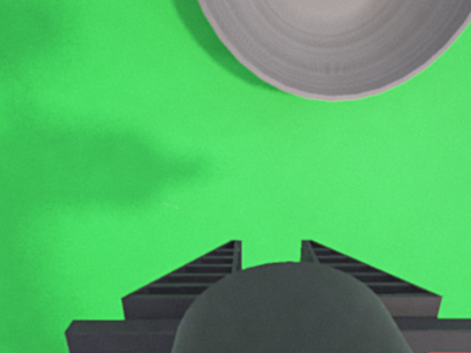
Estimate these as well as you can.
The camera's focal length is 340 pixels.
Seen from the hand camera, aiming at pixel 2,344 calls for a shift down.
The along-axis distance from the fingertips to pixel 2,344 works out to 100 millimetres.
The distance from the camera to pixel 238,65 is 221 millimetres.
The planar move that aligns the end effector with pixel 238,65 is 15 millimetres to the left and 75 millimetres up.
